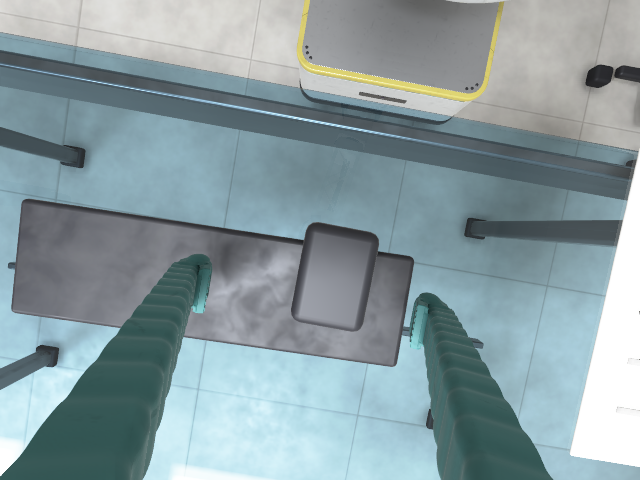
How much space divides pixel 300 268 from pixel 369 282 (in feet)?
0.243

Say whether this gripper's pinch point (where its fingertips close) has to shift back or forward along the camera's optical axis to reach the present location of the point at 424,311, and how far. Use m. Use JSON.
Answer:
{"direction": "back", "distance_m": 0.041}

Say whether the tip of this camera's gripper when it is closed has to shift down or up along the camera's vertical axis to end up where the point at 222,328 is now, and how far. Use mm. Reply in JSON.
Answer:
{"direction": "down", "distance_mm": 44}

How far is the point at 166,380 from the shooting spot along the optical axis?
0.111 meters

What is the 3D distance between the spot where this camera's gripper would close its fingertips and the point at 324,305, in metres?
0.031

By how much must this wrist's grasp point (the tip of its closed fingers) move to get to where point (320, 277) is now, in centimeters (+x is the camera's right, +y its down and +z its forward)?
(0.8, -1.6, 2.3)

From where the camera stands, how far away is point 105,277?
0.342 metres

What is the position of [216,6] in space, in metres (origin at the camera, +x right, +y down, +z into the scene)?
(-0.357, -0.804, 1.067)

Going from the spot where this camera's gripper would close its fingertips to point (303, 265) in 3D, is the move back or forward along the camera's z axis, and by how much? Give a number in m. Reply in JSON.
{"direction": "forward", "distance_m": 0.025}

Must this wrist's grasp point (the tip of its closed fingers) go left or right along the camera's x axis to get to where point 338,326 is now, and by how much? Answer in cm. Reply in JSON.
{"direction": "right", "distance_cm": 2.7}

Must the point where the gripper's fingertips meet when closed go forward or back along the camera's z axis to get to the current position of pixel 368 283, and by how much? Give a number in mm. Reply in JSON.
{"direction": "forward", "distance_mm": 26}

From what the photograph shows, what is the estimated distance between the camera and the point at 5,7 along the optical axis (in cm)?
105.8

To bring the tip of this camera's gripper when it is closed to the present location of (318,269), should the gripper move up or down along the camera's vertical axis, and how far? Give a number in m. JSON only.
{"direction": "up", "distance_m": 0.025}

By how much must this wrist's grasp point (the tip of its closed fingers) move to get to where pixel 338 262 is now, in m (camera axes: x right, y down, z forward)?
(0.027, -0.032, 0.022)

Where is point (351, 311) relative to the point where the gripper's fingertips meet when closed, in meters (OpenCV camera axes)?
(0.041, 0.020, 0.025)

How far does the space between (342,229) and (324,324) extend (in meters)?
0.102

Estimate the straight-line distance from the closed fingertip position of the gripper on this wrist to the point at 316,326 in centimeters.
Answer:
6.6

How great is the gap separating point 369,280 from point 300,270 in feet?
0.240

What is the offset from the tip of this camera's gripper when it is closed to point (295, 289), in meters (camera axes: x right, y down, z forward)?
(-0.018, -0.002, 0.032)

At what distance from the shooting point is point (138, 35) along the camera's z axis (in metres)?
1.069
